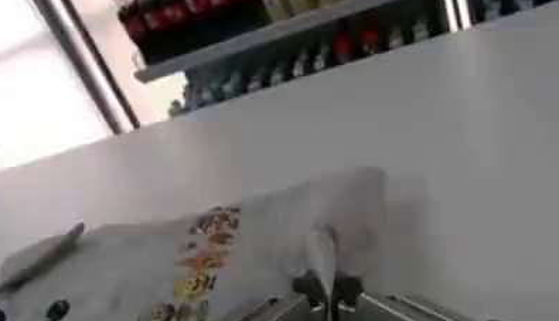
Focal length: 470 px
Depth to the spot at pixel [300, 67], please. A rough figure will do. Don't use digits. -> One hundred thirty-eight centimetres.
Between the spot at pixel [327, 54] and the spot at pixel [34, 10], how much farther out is the latter? A rough figure will do. Don't use digits. -> Seventy-eight centimetres.
please estimate depth for the spot at pixel [395, 6]
A rough figure will do. Don't use digits. -> One hundred thirty-eight centimetres.
Quick check: how far is the spot at pixel [217, 299] from the spot at pixel [65, 16]? A rough figure will do. Don't use digits. -> Two hundred twenty-two centimetres.
how far is it the spot at pixel [326, 37] to the spot at pixel [327, 54]
A rough figure will do. Don't use digits. -> Eleven centimetres.
Roughly how far is the spot at pixel [34, 10] from the spot at pixel [395, 6] in the actual scene? A rough figure will do. Don't use digits. -> One hundred sixty-four centimetres.
Where along the depth axis is the spot at pixel [326, 37], counting from the camera? A rough figure will do. Don't use digits. -> One hundred forty-nine centimetres.
Depth of the spot at pixel [217, 299] from the viewer? A rough figure will do. Don't use digits. -> Twenty-seven centimetres.
